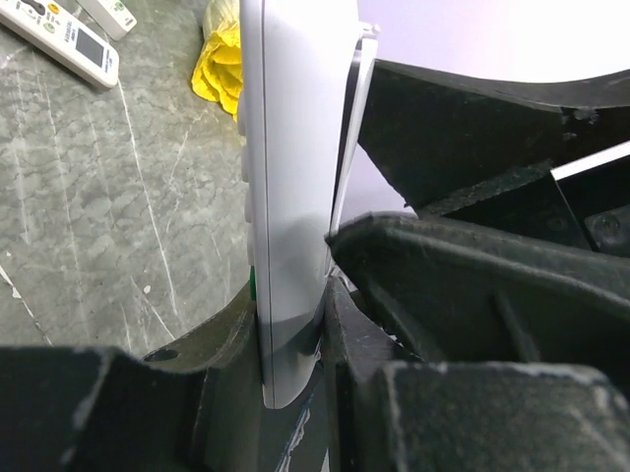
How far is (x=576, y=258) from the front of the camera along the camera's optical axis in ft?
0.255

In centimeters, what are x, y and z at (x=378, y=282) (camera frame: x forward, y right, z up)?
(7.5, 1.3, -0.9)

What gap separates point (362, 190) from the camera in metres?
0.797

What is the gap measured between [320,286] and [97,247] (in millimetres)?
235

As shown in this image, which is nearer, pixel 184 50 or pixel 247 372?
pixel 247 372

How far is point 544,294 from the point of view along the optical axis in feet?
0.245

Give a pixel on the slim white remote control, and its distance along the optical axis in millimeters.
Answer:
(295, 177), 79 millimeters

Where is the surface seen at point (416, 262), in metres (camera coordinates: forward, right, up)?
(0.070, 0.019, -0.004)

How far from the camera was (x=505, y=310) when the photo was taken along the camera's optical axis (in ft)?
0.259

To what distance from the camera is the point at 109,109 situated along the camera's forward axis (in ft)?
1.129

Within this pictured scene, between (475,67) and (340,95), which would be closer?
(340,95)

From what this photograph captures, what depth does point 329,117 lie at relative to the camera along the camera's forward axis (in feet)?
0.243

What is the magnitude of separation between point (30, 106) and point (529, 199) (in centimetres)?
32.4

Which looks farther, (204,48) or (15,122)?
(204,48)

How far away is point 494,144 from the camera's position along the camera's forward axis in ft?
0.397

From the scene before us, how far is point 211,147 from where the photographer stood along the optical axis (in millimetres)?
476

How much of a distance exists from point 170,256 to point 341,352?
0.957ft

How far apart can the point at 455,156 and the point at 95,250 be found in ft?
0.835
